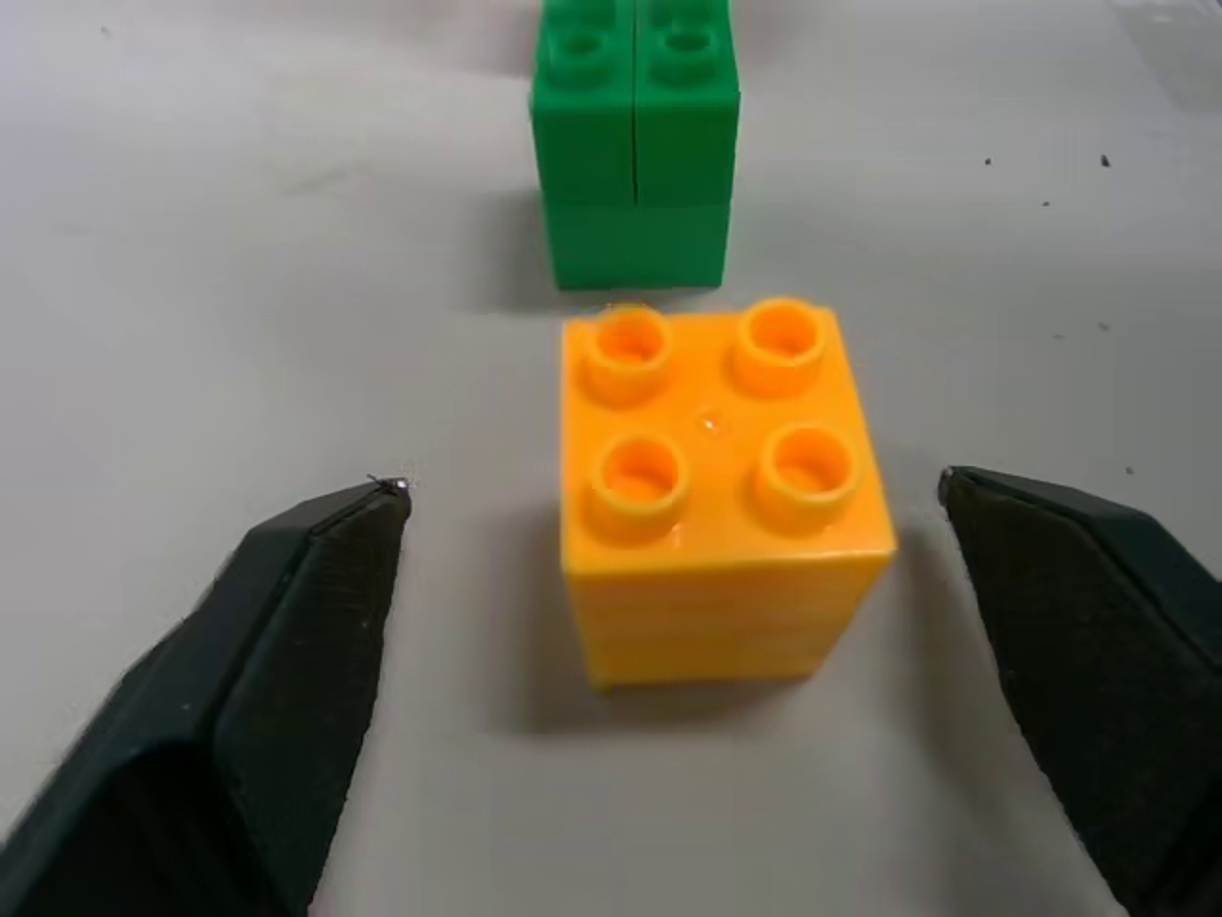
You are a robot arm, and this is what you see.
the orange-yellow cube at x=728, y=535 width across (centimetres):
3.2
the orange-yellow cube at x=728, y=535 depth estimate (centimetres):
7.4
